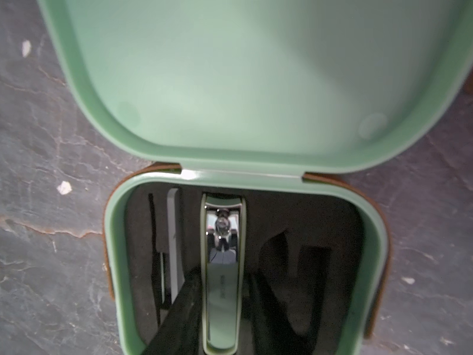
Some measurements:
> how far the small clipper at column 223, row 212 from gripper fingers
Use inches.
1.5 inches
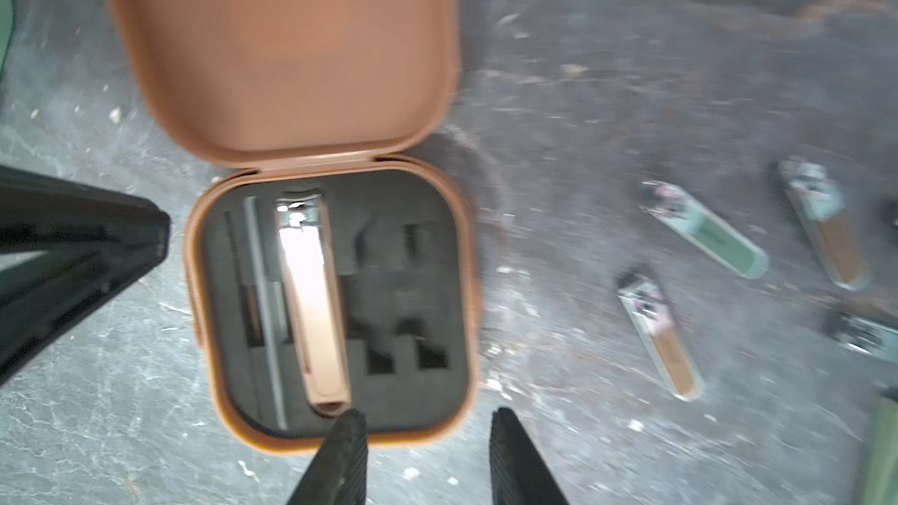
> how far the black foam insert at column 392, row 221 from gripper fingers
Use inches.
3.5 inches
